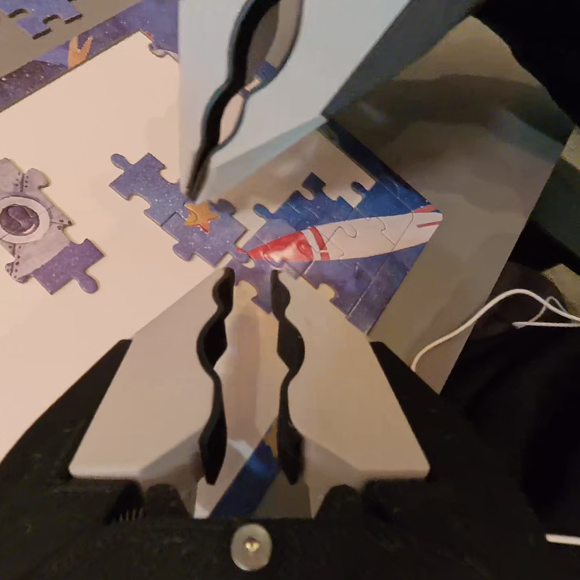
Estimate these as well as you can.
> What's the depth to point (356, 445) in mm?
Roughly 68 mm
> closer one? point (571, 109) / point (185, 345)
Point (185, 345)
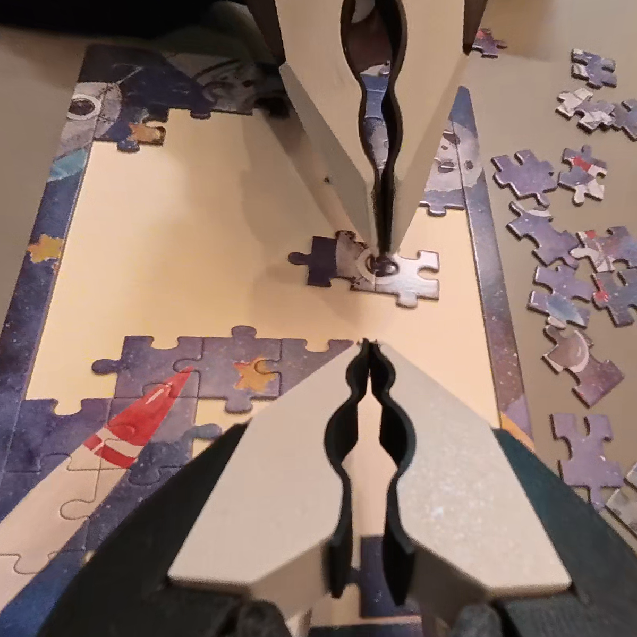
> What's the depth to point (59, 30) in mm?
Roughly 285 mm
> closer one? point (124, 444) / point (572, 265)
Point (124, 444)
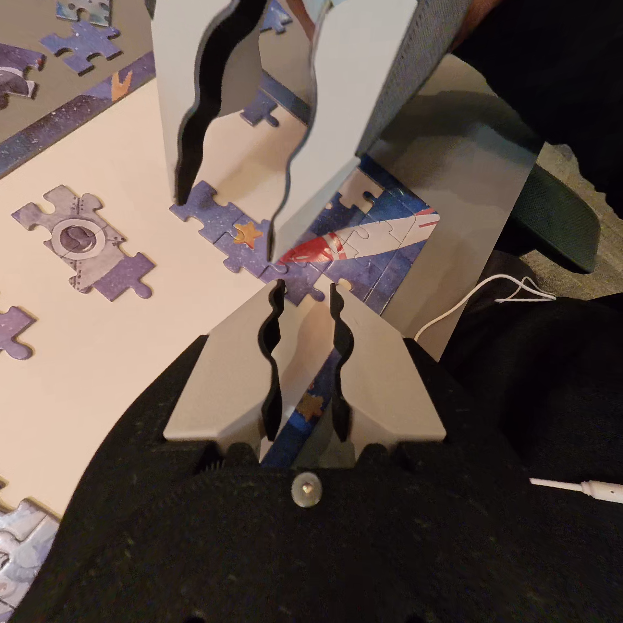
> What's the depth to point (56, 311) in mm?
Roughly 125 mm
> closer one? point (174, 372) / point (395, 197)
Point (174, 372)
